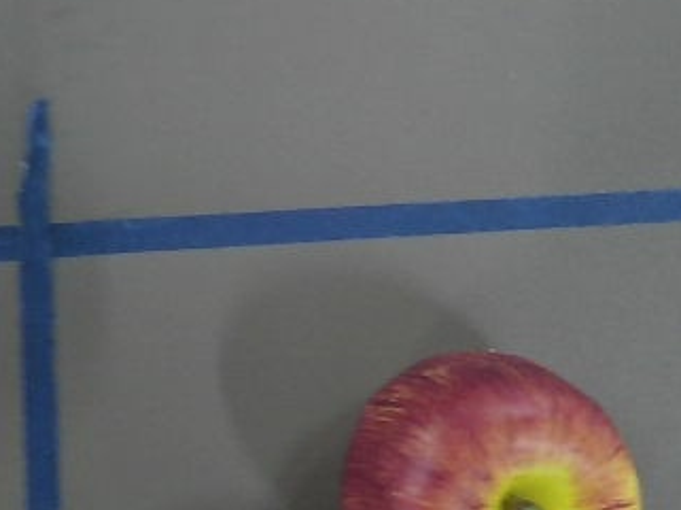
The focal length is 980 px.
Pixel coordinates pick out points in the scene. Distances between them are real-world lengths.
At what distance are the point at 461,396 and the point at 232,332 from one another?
0.076 meters

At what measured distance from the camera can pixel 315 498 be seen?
28.2cm

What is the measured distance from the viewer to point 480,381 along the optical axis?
23.3 cm

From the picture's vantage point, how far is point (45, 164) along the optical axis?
27.0cm

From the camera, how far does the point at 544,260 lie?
0.291m

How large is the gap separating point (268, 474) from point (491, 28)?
0.470ft

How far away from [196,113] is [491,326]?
10.4 centimetres

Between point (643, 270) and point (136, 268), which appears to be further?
point (643, 270)

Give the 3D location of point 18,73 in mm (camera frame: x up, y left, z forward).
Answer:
(51, 90, 270)

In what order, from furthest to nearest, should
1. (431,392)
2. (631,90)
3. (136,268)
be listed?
(631,90)
(136,268)
(431,392)

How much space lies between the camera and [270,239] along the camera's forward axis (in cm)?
27.9

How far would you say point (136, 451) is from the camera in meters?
0.275

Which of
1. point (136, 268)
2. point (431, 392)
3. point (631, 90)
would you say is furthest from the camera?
point (631, 90)

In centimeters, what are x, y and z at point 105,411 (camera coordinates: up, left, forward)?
(-4.3, 6.5, 27.3)

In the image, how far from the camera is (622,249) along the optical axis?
0.965ft

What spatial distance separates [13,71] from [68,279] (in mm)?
60

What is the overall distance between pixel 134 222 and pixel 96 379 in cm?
4.5

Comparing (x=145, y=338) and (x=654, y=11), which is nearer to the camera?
(x=145, y=338)

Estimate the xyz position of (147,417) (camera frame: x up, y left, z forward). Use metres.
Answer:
(-0.045, 0.054, 0.275)

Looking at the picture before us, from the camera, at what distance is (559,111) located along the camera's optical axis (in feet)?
0.955

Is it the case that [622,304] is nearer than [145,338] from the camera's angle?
No

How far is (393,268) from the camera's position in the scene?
284 millimetres

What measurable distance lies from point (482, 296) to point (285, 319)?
0.058 m
